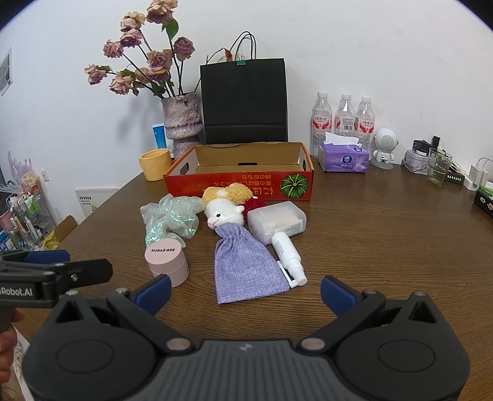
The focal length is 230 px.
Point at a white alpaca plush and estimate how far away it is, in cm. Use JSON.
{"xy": [221, 210], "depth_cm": 39.2}
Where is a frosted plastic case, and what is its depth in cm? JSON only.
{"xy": [269, 220], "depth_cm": 37.0}
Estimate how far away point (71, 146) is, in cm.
97.2
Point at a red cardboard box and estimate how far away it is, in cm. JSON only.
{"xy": [264, 160], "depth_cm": 67.9}
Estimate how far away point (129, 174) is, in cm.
99.7
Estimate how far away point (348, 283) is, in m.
0.299
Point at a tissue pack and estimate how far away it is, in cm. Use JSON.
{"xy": [334, 158], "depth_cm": 59.7}
